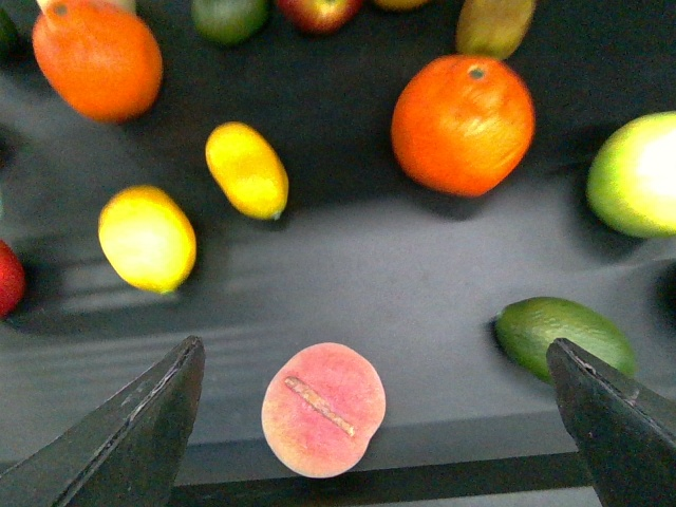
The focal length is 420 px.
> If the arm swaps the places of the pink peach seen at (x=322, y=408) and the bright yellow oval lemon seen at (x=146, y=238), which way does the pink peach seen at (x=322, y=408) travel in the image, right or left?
left
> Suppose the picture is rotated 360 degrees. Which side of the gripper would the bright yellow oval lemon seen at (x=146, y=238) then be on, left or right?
left
